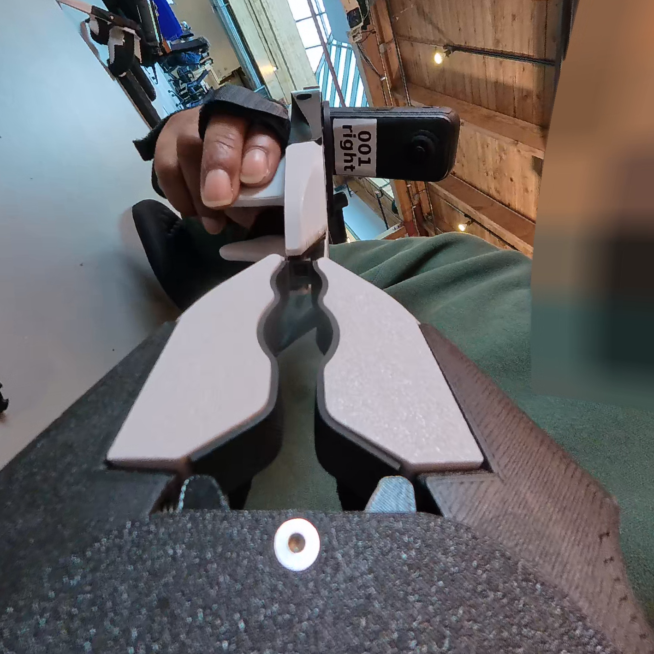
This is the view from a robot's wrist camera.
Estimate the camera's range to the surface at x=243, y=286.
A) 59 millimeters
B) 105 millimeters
B)
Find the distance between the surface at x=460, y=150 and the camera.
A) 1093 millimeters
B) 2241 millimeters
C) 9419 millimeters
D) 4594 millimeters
D)
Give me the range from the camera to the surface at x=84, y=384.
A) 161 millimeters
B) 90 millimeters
A)
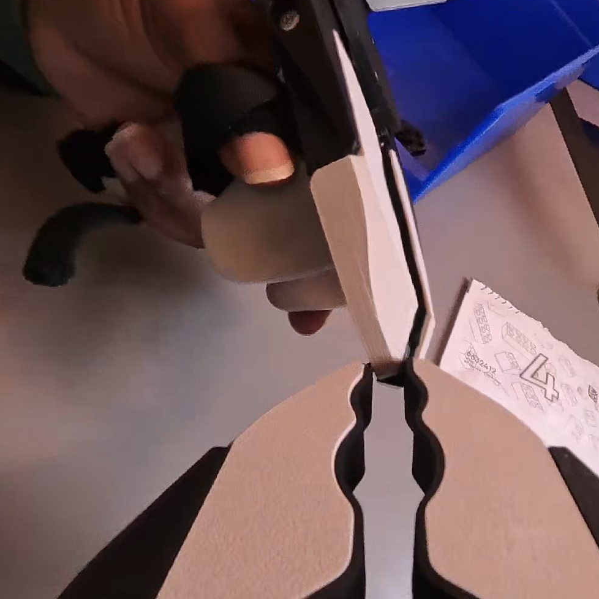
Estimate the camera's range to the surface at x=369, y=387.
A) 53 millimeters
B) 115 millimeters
B)
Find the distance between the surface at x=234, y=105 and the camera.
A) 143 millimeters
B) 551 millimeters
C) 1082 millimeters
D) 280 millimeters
A)
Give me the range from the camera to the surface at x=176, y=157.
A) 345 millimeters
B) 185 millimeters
B)
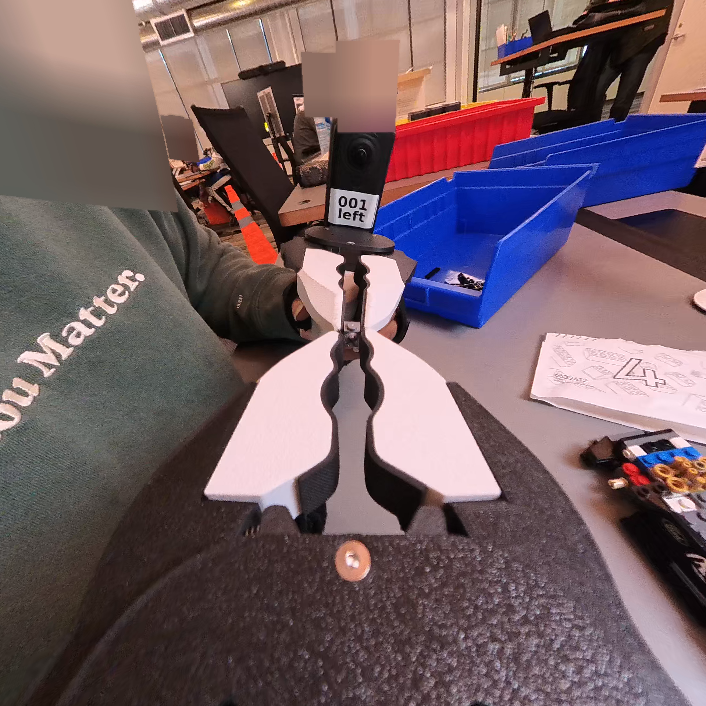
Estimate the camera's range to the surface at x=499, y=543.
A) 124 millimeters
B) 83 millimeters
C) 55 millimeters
C)
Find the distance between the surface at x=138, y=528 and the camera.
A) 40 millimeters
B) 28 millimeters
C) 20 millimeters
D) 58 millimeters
D)
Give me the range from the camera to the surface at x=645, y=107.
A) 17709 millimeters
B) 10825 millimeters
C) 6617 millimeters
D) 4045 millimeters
D)
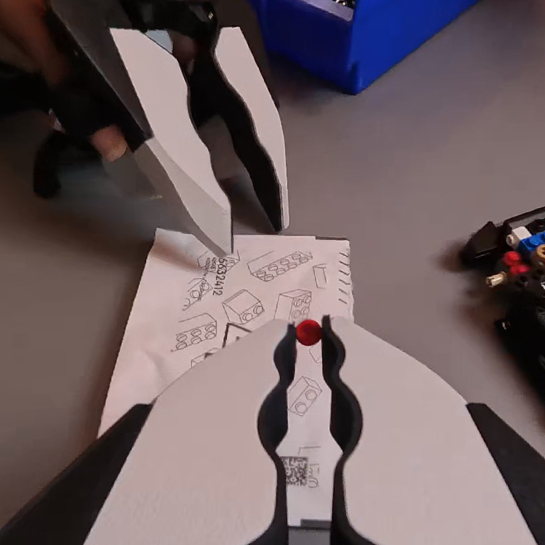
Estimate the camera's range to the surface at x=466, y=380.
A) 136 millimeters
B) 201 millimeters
B)
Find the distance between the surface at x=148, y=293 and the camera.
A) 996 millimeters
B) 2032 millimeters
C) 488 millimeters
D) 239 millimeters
D)
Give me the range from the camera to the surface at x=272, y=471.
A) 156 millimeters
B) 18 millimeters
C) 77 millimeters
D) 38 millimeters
C)
